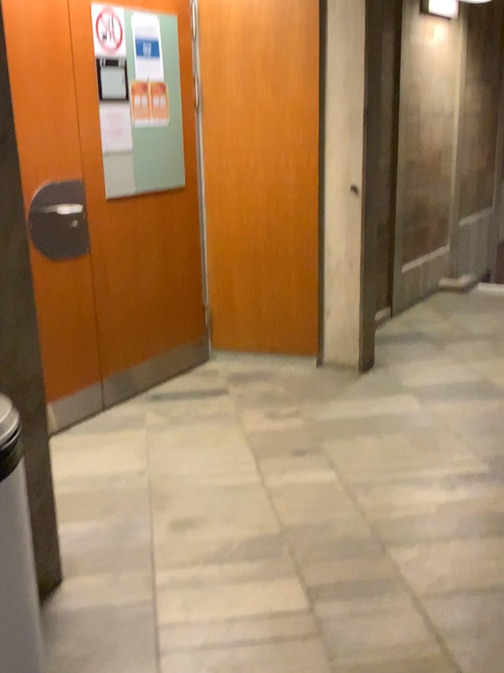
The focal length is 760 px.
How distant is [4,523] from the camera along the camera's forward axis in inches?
67.8

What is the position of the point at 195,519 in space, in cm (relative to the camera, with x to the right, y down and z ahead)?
(-21, 68, 281)

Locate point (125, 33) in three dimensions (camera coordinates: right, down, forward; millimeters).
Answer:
(-616, -1467, 3628)

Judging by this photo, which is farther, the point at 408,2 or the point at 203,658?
the point at 408,2

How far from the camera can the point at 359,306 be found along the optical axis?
4.29 metres

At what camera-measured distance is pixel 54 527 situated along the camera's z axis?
235cm

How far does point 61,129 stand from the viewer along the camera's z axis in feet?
11.0

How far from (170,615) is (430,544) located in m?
0.92

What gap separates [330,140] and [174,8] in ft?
3.49

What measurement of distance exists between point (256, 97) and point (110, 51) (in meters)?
0.86

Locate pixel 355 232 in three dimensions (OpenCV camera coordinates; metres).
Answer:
(0.56, -0.57, 4.14)

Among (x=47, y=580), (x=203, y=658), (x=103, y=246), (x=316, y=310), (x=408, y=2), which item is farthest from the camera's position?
(x=408, y=2)

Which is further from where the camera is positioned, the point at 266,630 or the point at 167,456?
the point at 167,456

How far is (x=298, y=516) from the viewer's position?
282 cm

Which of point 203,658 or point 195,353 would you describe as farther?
point 195,353

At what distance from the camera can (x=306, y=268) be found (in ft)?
13.8

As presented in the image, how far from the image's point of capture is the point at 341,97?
12.8 ft

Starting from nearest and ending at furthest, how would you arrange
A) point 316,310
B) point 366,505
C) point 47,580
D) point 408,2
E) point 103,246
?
1. point 47,580
2. point 366,505
3. point 103,246
4. point 316,310
5. point 408,2

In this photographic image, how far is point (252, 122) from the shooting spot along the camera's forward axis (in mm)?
4103

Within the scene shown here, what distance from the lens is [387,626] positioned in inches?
86.0

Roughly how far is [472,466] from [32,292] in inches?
80.1

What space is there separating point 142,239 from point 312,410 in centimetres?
125

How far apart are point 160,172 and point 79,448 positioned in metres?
1.52
